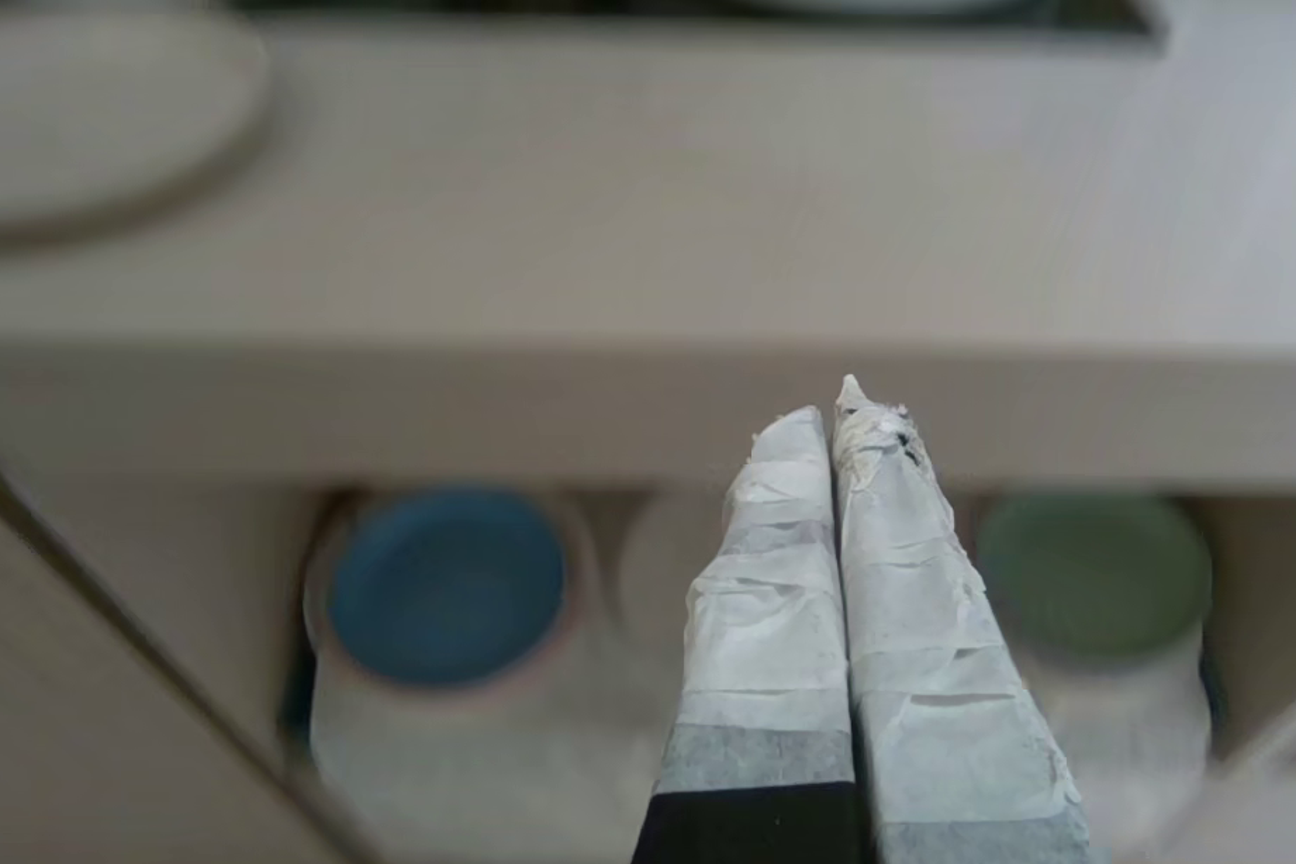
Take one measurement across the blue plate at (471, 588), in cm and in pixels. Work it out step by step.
Physical size ≈ 19.2 cm
Endpoints: (329, 588), (564, 588)
Size in pixels = 564 - 329 = 235 px
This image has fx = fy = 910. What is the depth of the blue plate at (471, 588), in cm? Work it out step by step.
Distance = focal length × physical size / size in pixels = 910 × 19.2 / 235 = 74.3 cm
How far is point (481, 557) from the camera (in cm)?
79.2
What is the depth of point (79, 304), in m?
0.358
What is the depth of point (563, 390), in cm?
38.0
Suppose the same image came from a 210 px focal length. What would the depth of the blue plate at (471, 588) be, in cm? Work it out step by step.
Distance = focal length × physical size / size in pixels = 210 × 19.2 / 235 = 17.2 cm
